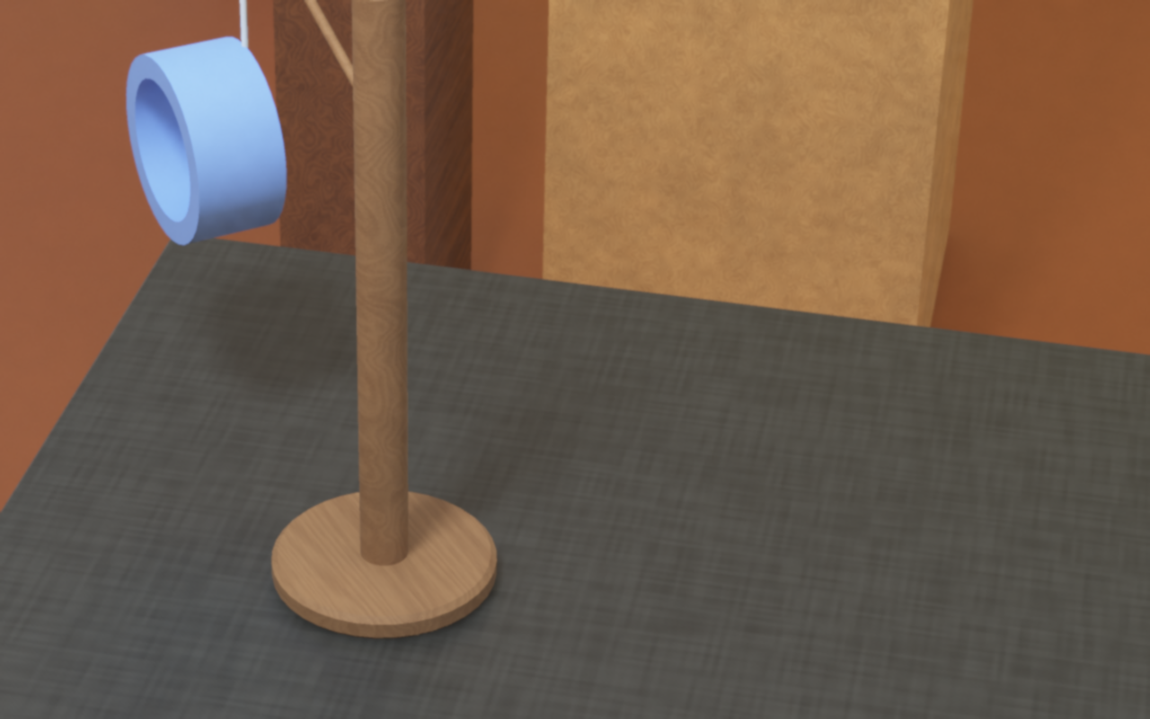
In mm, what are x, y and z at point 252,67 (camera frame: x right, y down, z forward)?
(-165, -149, 1566)

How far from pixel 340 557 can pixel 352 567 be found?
0.41 inches

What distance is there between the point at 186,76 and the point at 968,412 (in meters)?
0.48

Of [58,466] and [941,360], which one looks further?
[941,360]

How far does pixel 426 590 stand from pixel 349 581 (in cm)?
4.0

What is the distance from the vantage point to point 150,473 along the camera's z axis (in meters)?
1.65

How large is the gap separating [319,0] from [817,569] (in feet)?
3.98

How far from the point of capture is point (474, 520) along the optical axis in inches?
62.83

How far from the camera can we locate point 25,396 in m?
2.93

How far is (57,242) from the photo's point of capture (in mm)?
3173

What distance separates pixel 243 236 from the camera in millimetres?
3192

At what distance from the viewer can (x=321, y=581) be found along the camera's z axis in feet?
5.08

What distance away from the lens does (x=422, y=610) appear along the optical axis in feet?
5.02

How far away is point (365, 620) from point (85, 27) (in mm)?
2183

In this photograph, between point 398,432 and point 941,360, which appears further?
point 941,360

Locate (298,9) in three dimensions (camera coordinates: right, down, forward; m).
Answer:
(-0.242, -0.307, 2.681)

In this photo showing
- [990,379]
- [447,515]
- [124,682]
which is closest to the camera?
[124,682]

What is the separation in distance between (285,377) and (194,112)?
0.23 m

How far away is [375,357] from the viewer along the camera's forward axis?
58.79 inches

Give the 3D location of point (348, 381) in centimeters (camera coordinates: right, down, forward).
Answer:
(-12.8, 1.2, 173.1)

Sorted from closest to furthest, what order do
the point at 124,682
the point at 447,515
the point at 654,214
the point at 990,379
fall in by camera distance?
1. the point at 124,682
2. the point at 447,515
3. the point at 990,379
4. the point at 654,214

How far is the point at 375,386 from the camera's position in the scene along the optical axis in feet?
4.93

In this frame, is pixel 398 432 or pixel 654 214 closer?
pixel 398 432
